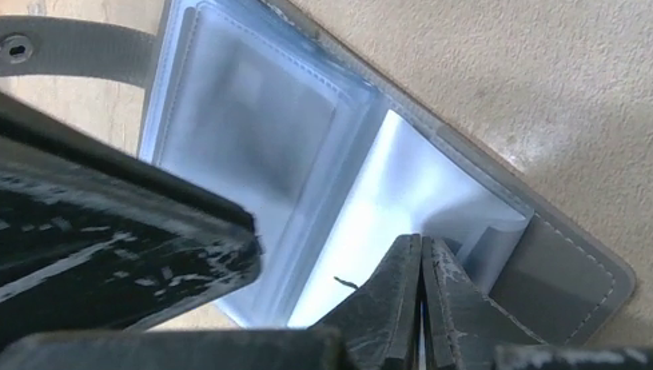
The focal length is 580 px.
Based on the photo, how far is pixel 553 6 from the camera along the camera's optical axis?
0.378 feet

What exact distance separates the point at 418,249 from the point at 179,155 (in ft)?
0.348

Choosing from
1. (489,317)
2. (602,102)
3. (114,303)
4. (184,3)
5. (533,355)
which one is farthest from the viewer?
(184,3)

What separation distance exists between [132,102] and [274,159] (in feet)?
0.276

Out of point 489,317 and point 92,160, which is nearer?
point 489,317

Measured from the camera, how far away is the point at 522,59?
0.405ft

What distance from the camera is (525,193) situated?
0.131 metres

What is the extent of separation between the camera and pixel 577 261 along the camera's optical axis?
12.6 cm

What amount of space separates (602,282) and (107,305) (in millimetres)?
108

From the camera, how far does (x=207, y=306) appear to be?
0.236m

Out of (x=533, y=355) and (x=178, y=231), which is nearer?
(x=533, y=355)

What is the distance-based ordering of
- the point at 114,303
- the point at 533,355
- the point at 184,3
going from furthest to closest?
1. the point at 184,3
2. the point at 114,303
3. the point at 533,355

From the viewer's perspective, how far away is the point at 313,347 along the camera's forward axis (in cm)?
3.4

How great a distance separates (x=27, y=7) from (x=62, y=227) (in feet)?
0.606

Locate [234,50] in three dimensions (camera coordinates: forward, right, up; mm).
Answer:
(178, -26, 40)

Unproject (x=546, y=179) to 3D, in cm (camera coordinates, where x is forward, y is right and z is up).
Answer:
(12.7, 5.1, 0.1)

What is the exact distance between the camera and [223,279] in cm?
14.4

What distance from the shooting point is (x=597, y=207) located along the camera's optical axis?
121mm

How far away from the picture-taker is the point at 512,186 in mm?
133

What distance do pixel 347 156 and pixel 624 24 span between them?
7.9cm

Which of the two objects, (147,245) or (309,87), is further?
(309,87)

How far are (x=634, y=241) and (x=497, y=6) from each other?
0.060m

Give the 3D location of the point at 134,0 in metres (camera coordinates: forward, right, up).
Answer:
(0.215, -0.066, 0.065)
